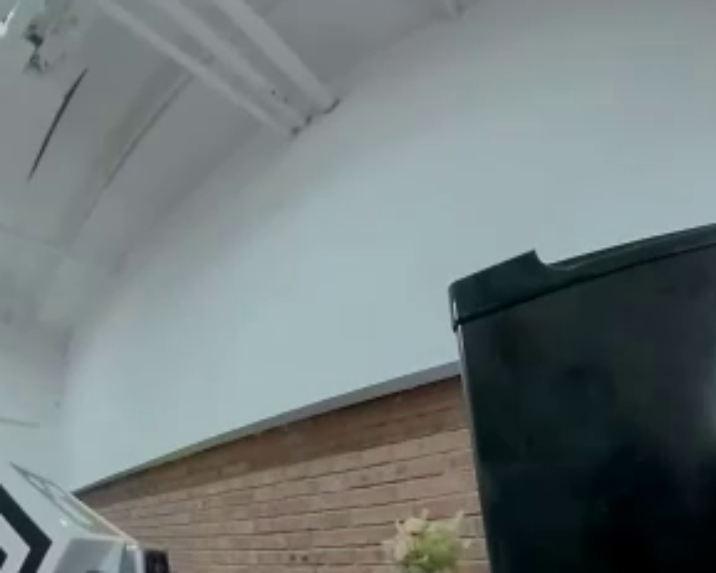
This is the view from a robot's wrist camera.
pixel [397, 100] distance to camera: 1.59 metres
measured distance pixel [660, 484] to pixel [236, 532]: 1.70 metres
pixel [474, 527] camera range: 0.77 metres
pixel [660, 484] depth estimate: 0.10 metres
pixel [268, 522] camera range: 1.28 metres
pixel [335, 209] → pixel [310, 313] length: 0.41 metres
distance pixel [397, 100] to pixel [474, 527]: 1.58 metres
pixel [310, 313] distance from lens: 1.32 metres
